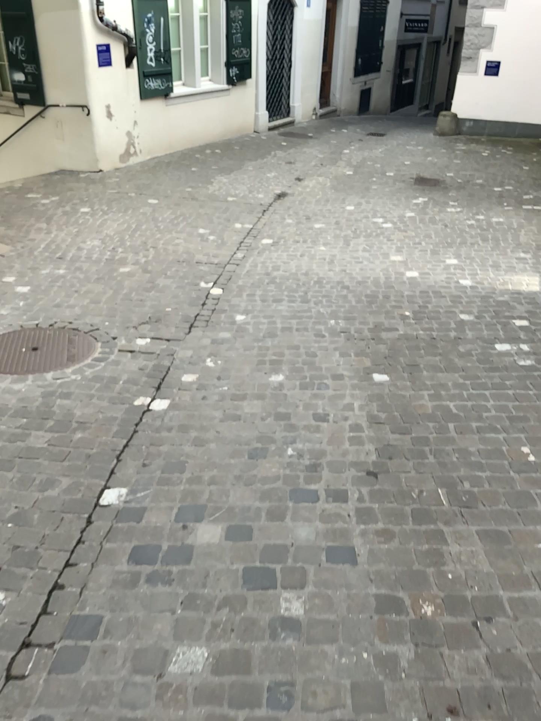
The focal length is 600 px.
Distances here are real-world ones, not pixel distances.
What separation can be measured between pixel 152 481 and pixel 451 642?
1286mm

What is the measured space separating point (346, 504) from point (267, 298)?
2417mm

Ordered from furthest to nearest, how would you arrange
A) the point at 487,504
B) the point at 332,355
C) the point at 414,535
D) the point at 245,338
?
the point at 245,338 > the point at 332,355 > the point at 487,504 > the point at 414,535

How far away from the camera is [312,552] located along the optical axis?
6.77 feet

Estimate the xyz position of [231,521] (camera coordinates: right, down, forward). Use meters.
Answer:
(-0.14, 0.62, 2.23)

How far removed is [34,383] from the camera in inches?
127

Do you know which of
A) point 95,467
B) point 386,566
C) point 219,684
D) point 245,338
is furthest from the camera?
point 245,338

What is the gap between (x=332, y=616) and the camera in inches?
70.9

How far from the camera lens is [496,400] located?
10.0 ft

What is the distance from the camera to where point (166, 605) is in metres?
1.86

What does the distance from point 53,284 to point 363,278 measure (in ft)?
8.06

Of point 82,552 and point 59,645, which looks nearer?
point 59,645

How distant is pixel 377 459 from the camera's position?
8.48 feet

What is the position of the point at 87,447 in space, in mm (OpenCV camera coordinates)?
(-808, 423, 2678)

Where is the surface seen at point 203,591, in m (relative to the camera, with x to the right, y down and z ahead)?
(-0.21, 0.75, 1.90)

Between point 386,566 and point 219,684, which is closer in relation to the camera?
point 219,684

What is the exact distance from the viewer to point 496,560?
6.59ft

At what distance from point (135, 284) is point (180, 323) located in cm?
90

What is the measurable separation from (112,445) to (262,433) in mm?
678

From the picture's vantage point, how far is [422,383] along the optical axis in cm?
325

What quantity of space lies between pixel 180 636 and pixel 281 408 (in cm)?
143

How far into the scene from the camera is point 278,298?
177 inches
